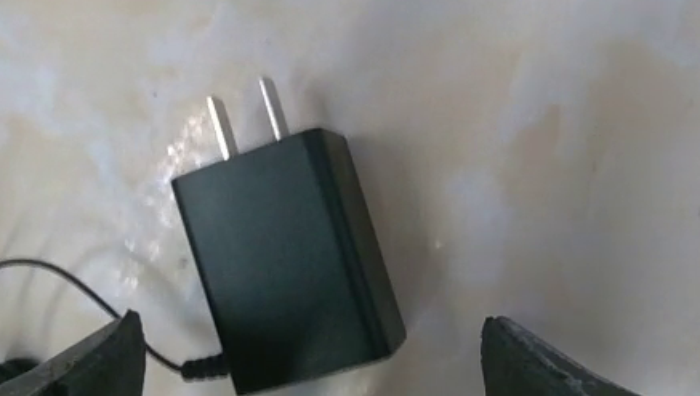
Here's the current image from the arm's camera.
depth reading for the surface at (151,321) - 6.8 inches
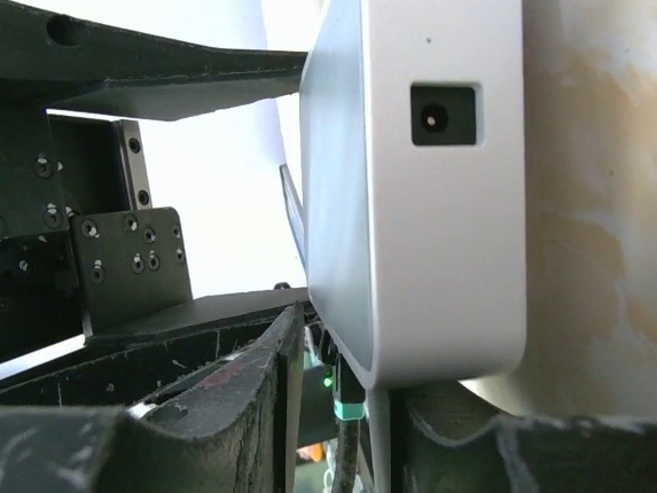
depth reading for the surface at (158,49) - 5.4 inches
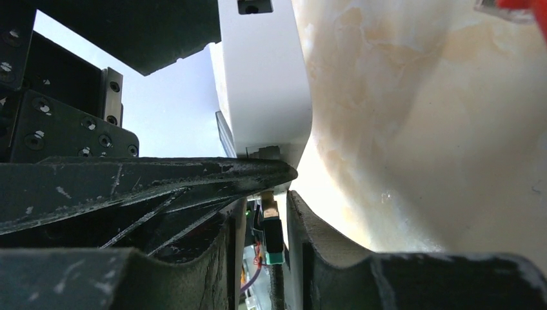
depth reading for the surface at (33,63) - 4.6 inches
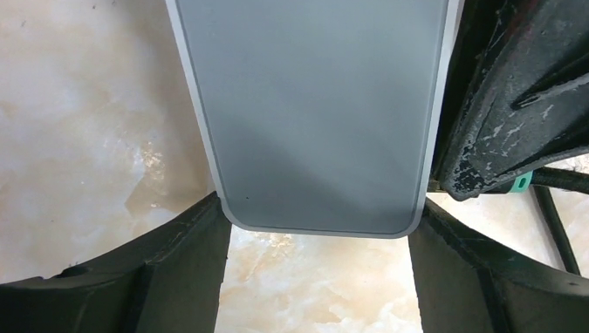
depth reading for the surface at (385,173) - 4.6 inches
